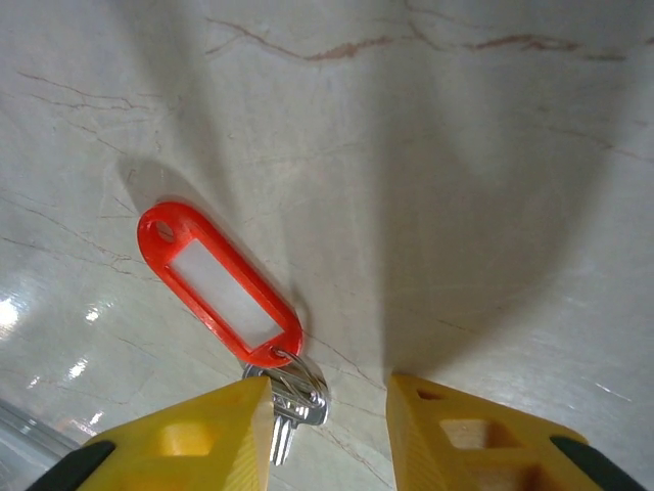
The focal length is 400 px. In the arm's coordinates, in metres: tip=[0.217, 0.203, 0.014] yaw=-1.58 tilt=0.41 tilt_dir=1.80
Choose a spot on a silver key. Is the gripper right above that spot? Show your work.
Silver key: at (300, 393)
Where the gripper would land: (339, 376)
Error right in the picture ≈ -0.011 m
Error up in the picture ≈ -0.009 m
Picture right, in the arm's axes = (cos(yaw), sin(yaw)) = (cos(-1.58), sin(-1.58)) = (-0.009, -1.000)
Picture up, in the arm's axes = (-sin(yaw), cos(yaw)) = (1.000, -0.009)
Move = error right * picture right + error up * picture up = -0.011 * (-0.009, -1.000) + (-0.009) * (1.000, -0.009) = (-0.009, 0.011) m
Target = tip + move = (0.217, 0.203) + (-0.009, 0.011) = (0.208, 0.214) m
Distance to move = sqrt((-0.009)^2 + 0.011^2) = 0.014 m
Lined up (within 0.02 m)? 0.014 < 0.02, so yes
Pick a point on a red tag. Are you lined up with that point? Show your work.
Red tag: at (189, 255)
Where the gripper would land: (339, 376)
Error right in the picture ≈ -0.038 m
Error up in the picture ≈ 0.028 m
Picture right, in the arm's axes = (cos(yaw), sin(yaw)) = (cos(-1.58), sin(-1.58)) = (-0.009, -1.000)
Picture up, in the arm's axes = (-sin(yaw), cos(yaw)) = (1.000, -0.009)
Move = error right * picture right + error up * picture up = -0.038 * (-0.009, -1.000) + 0.028 * (1.000, -0.009) = (0.028, 0.038) m
Target = tip + move = (0.217, 0.203) + (0.028, 0.038) = (0.245, 0.241) m
Distance to move = sqrt(0.028^2 + 0.038^2) = 0.047 m
Lined up (within 0.02 m)? 0.047 >= 0.02, so no
